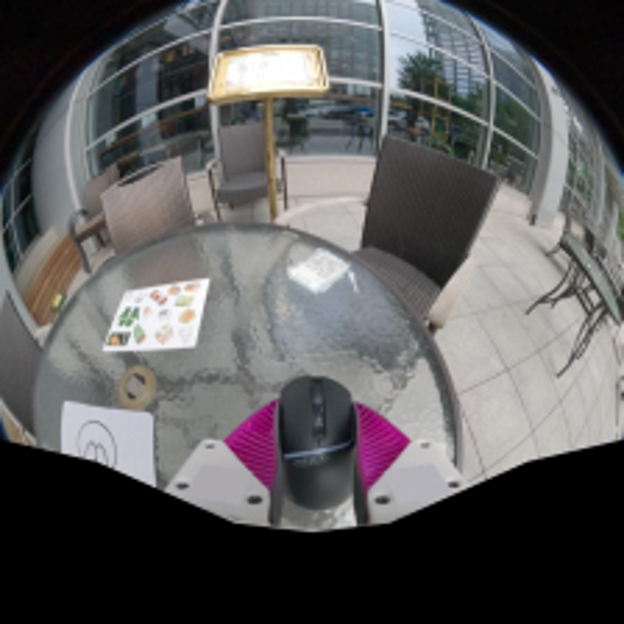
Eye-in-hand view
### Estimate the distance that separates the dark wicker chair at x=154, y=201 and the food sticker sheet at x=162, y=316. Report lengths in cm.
98.2

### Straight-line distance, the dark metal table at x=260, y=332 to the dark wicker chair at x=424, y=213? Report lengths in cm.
82.9

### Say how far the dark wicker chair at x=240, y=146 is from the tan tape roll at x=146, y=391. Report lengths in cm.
226.5

